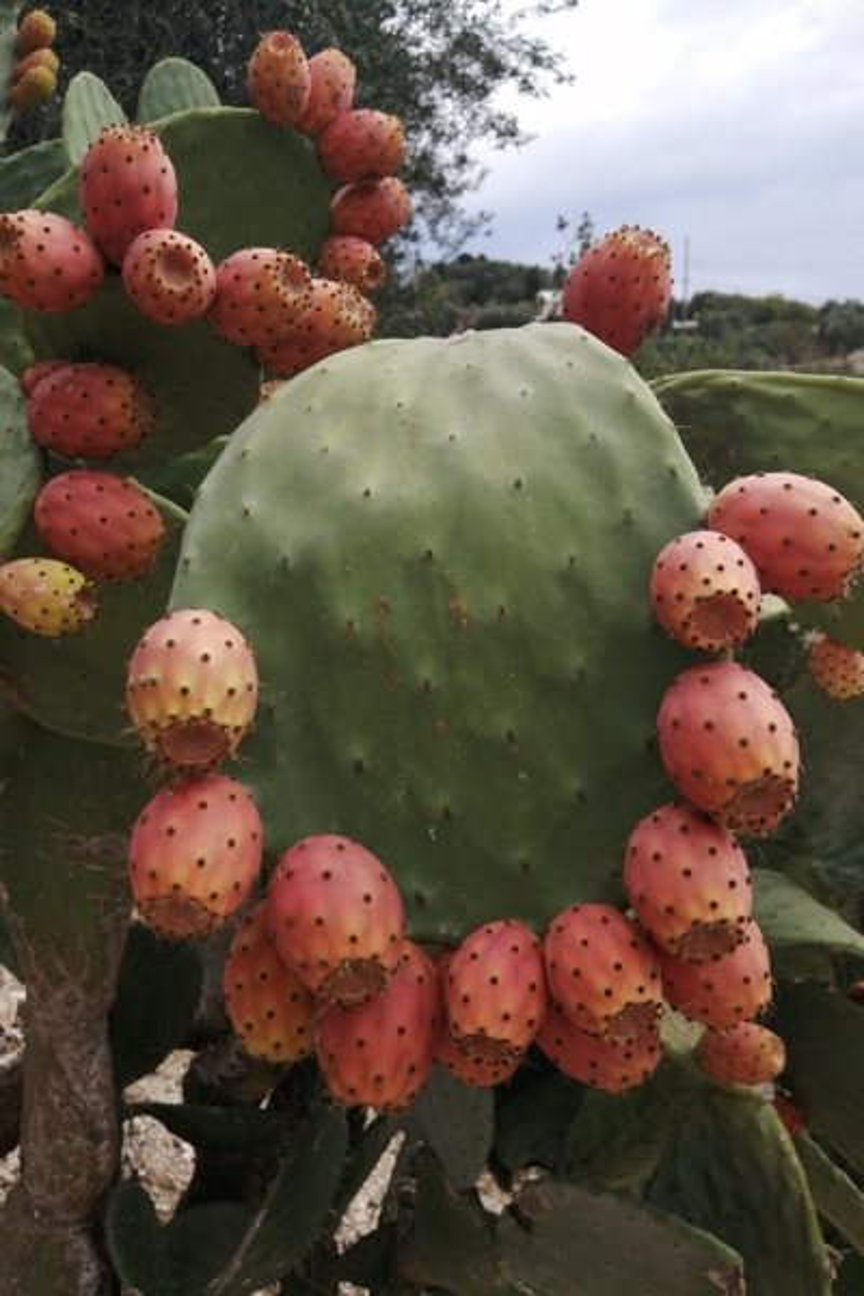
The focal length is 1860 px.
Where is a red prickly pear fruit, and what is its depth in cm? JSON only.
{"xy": [335, 919], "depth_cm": 77.2}
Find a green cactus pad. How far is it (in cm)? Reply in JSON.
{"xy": [452, 614], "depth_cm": 85.7}
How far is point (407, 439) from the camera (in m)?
0.884
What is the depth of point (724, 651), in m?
0.817
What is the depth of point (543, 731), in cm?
85.7
